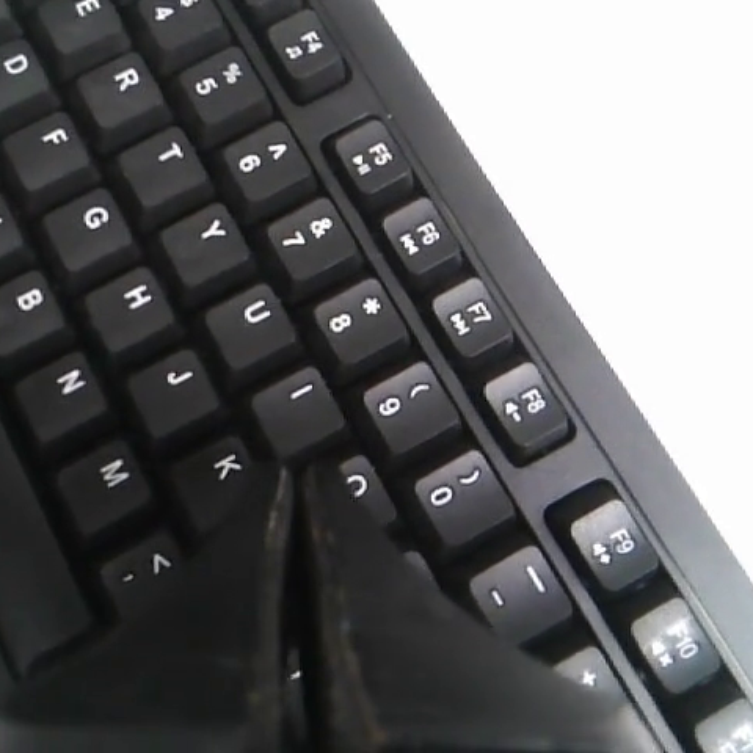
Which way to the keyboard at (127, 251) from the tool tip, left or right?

Left

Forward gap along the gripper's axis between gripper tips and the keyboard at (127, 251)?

Approx. 5 cm

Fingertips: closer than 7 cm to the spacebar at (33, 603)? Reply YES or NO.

YES

